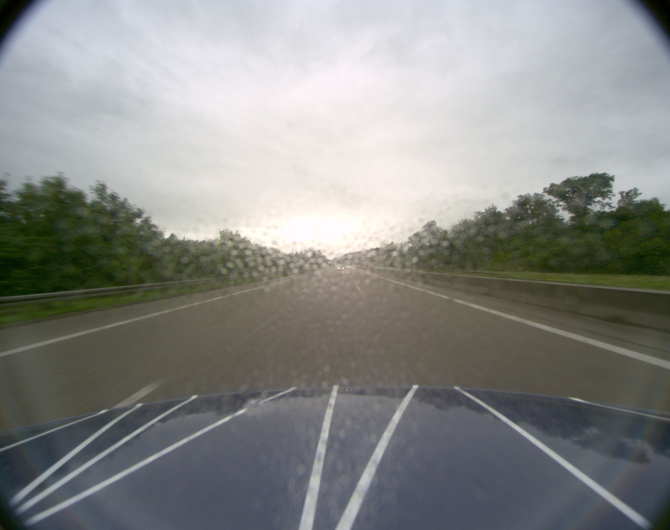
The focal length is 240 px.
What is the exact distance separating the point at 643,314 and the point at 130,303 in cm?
1742

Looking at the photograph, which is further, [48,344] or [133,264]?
[133,264]

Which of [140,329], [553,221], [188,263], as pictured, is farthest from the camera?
[553,221]

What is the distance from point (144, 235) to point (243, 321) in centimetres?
2115

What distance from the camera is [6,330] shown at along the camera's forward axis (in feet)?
21.9

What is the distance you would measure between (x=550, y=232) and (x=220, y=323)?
9796 cm

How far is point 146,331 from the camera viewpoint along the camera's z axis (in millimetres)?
6471

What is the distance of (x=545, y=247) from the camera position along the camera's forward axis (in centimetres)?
6958

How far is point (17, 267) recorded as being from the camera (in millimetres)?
11255

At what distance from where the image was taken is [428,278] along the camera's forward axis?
1902 centimetres

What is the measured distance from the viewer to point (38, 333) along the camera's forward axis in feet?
21.1

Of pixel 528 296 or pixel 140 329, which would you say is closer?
pixel 140 329

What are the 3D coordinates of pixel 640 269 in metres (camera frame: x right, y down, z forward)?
(62.16, 0.33, 48.12)

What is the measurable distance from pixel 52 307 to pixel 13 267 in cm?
519

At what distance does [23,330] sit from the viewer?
275 inches

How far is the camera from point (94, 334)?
623 cm

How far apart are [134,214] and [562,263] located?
3144 inches

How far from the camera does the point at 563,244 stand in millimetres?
59667

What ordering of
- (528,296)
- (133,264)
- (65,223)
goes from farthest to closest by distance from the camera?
(133,264), (65,223), (528,296)

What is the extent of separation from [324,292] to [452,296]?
7232 millimetres

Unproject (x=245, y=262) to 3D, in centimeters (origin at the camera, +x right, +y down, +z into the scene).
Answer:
(-1271, -67, 3283)

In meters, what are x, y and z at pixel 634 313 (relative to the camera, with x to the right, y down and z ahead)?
(6.98, 1.06, 5.50)

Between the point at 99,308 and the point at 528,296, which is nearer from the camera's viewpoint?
the point at 528,296
